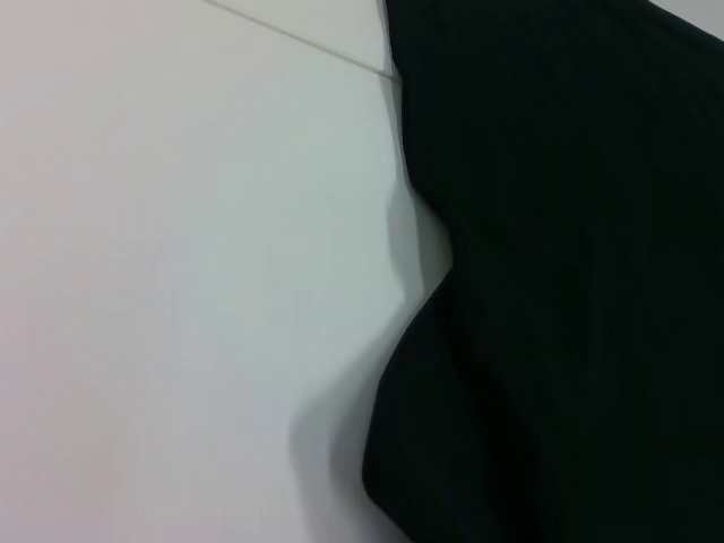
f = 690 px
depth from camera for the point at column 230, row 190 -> 10.6 inches
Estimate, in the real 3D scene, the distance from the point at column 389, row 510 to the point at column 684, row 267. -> 9.6 inches
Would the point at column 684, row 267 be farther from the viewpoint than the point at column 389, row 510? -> yes
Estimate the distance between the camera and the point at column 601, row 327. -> 12.3 inches
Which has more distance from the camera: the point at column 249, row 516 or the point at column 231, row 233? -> the point at column 231, row 233
